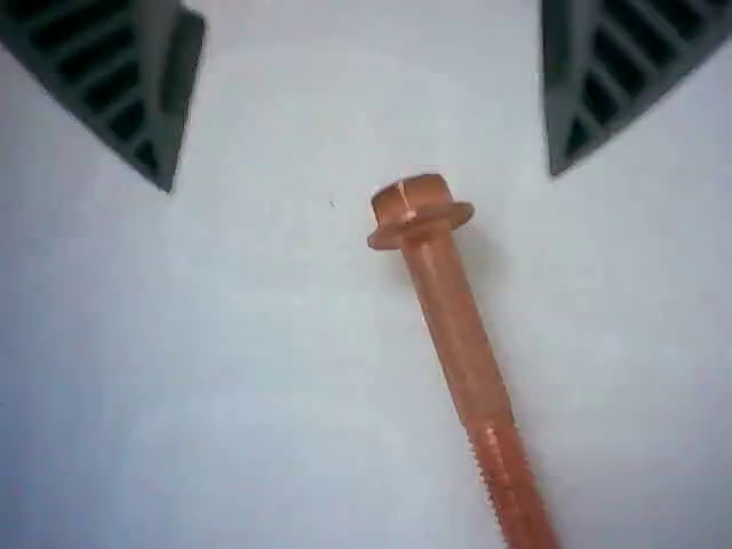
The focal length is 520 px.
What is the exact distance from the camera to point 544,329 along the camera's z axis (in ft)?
0.750

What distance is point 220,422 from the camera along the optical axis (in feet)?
0.780

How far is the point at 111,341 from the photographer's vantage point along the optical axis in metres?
0.232

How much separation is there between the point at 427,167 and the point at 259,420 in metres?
0.136

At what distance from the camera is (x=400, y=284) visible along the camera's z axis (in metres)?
0.227

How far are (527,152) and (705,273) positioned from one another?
9.3cm

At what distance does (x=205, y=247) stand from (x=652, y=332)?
7.85 inches

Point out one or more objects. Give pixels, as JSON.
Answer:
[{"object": "bolt", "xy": [447, 332]}]

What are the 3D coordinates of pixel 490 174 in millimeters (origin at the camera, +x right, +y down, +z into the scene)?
(53, -43, 219)

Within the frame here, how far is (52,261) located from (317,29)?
5.98 inches

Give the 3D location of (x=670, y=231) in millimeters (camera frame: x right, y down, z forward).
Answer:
(130, -18, 220)

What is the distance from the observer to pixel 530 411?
0.235 metres

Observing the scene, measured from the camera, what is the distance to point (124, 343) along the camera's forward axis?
232 mm

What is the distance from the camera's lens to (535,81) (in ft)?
0.698

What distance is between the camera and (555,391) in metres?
0.233
